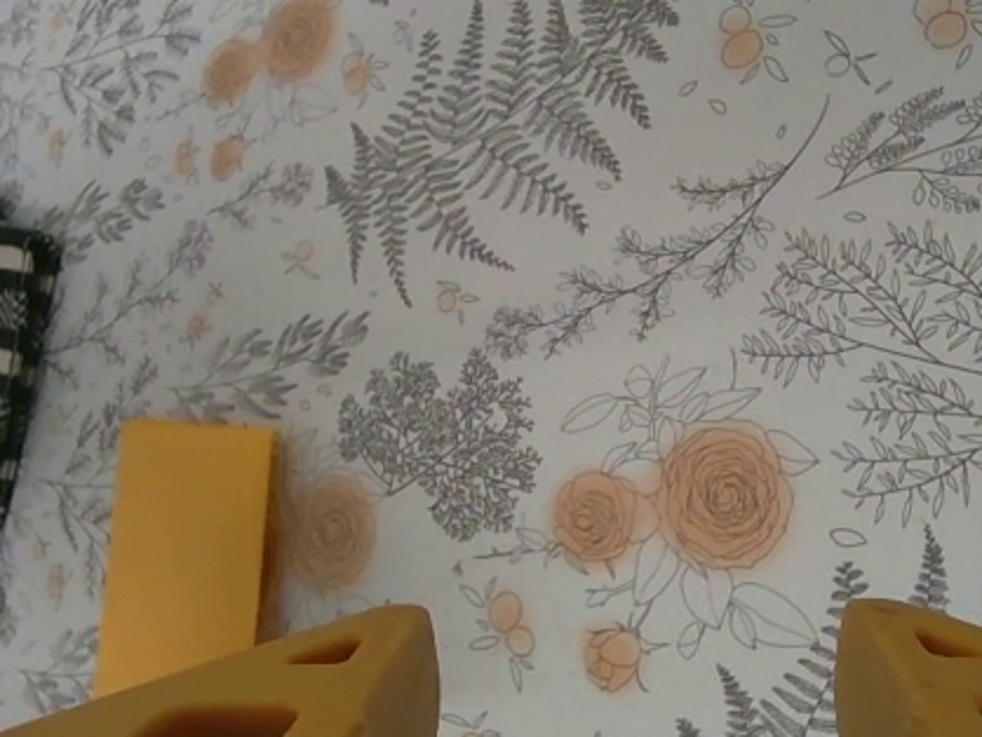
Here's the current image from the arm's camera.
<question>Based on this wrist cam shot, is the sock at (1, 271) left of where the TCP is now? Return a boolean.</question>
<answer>true</answer>
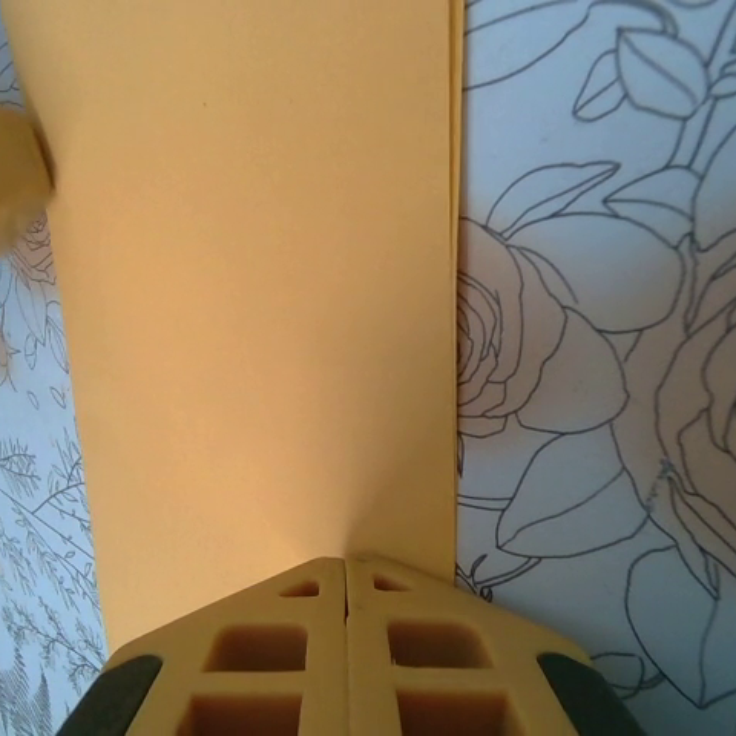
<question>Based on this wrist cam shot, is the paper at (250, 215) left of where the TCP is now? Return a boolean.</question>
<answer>true</answer>
